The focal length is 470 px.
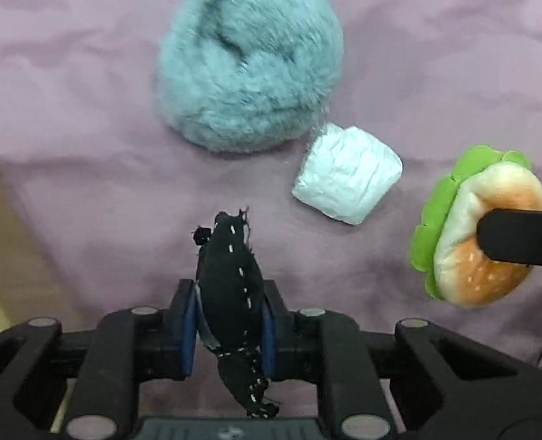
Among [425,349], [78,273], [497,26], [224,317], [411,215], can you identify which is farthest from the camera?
[497,26]

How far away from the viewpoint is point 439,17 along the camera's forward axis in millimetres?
272

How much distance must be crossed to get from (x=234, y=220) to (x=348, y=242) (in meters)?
0.121

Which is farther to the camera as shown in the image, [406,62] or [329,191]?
[406,62]

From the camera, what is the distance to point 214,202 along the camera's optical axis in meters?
0.235

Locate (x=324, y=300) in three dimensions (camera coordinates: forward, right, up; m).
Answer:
(0.235, 0.027, -0.041)

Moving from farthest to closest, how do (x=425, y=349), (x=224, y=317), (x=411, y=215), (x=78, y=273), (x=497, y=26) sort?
1. (x=497, y=26)
2. (x=411, y=215)
3. (x=78, y=273)
4. (x=224, y=317)
5. (x=425, y=349)

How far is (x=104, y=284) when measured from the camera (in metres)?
0.222

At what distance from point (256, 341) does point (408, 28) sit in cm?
22.4

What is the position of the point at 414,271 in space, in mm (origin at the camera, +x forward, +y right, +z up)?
(241, 77, -28)

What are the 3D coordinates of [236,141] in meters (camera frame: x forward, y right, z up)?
(0.206, -0.015, 0.035)

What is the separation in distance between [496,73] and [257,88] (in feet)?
0.580

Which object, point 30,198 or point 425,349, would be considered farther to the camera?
point 30,198

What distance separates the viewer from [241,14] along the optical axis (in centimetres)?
18.4

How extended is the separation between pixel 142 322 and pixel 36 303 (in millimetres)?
82

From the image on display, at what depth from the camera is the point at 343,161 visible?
218mm

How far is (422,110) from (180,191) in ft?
0.473

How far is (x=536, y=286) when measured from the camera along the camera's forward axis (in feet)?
0.819

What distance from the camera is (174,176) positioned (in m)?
0.234

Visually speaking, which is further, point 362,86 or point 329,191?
point 362,86

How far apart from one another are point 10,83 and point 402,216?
23.1 centimetres

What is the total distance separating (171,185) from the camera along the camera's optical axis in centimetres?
23.3

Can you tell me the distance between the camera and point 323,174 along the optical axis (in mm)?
219
